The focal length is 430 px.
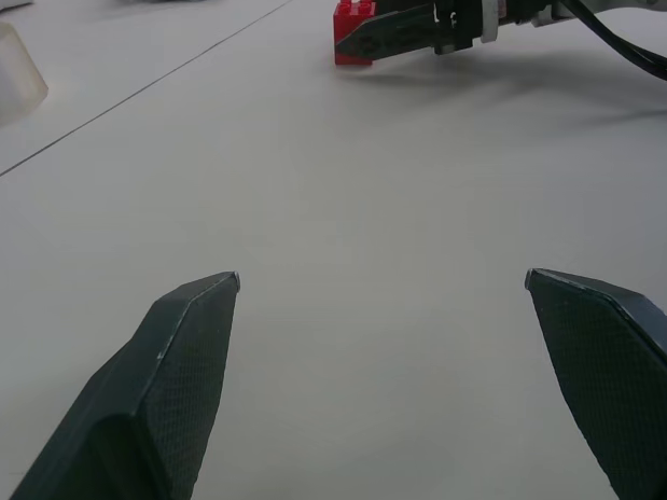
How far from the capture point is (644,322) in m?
0.067

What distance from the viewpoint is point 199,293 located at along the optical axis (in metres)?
0.079

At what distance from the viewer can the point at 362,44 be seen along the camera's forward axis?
0.299 meters

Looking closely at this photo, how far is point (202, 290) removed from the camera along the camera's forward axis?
8.1cm

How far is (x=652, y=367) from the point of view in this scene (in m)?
0.062

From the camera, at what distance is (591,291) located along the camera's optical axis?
78mm

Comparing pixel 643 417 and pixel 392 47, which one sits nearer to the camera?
pixel 643 417

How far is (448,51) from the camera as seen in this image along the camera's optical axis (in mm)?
286

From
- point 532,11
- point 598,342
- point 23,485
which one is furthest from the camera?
point 532,11

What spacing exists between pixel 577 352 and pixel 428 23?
0.259 meters

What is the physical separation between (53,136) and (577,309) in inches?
12.56

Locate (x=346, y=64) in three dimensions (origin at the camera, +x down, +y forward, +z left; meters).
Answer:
(-0.140, 0.320, -0.010)

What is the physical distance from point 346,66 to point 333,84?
0.099 ft

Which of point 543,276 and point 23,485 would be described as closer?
point 23,485

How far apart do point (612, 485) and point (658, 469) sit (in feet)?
0.040

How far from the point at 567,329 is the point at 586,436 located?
0.066ft

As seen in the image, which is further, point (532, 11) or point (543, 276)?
point (532, 11)

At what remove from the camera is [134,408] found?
5.5cm

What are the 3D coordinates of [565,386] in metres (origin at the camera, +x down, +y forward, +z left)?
(0.027, 0.084, -0.047)

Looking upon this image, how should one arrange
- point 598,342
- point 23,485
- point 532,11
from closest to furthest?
point 23,485 → point 598,342 → point 532,11

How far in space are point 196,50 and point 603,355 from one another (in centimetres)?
39.9

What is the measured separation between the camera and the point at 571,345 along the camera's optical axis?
0.269ft

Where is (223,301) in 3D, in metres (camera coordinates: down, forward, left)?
(0.011, 0.089, 0.023)
